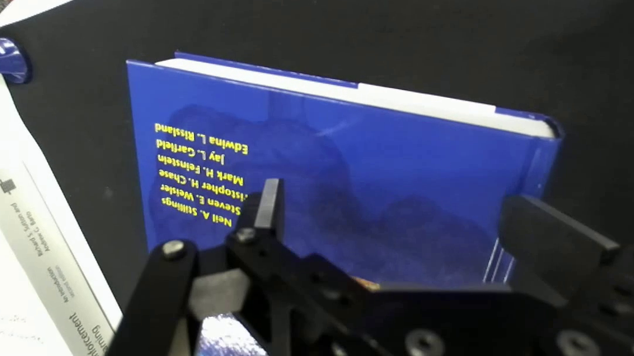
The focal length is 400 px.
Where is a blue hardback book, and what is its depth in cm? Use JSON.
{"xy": [354, 151], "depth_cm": 16.3}
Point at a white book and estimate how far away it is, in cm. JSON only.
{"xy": [24, 260], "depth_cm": 31.4}
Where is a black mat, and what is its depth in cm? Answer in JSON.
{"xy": [412, 11], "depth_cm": 16.8}
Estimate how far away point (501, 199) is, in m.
0.147
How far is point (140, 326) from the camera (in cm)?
8.0
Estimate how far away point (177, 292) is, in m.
0.090
